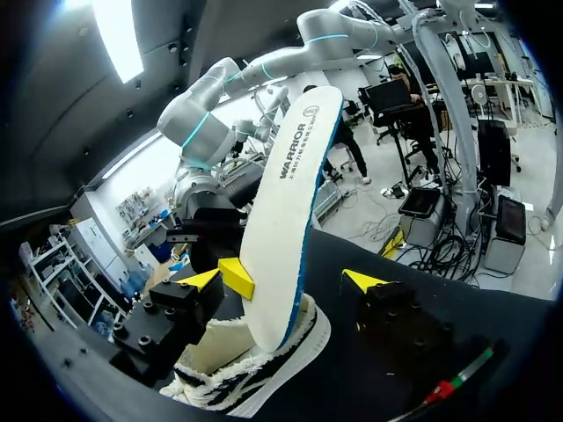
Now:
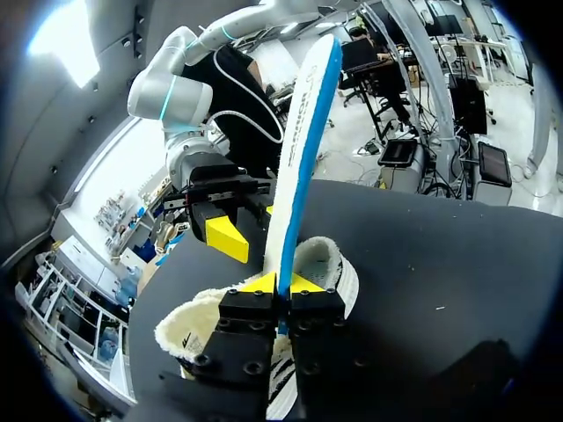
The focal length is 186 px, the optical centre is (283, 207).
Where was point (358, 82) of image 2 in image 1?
[392, 121]
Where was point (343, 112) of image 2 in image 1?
[375, 150]
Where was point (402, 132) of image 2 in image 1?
[427, 180]
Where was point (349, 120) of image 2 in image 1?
[380, 159]
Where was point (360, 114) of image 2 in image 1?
[391, 154]
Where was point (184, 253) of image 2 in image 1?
hidden
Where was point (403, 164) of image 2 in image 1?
[422, 215]
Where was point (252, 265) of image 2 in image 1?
hidden
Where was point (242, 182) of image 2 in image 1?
moved
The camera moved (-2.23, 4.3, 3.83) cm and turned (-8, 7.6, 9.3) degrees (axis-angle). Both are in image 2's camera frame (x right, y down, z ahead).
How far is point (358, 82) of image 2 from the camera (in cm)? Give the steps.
Match in image 1: (392, 121)
Lens distortion: too large to triangulate
Depth ≈ 130.1 cm
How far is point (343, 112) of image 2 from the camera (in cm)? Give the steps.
Match in image 1: (375, 150)
Lens distortion: too large to triangulate
Depth ≈ 279.0 cm
